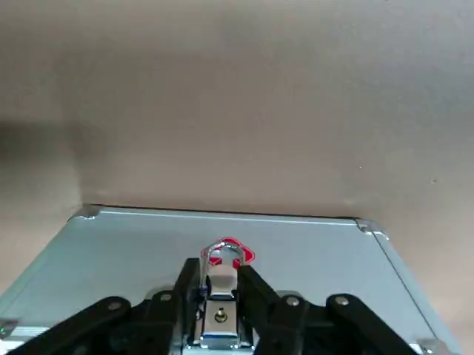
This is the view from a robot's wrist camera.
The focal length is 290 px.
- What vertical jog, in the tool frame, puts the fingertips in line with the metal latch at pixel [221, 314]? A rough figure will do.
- Down by 0.01 metres
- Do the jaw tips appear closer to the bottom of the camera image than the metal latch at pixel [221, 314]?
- No
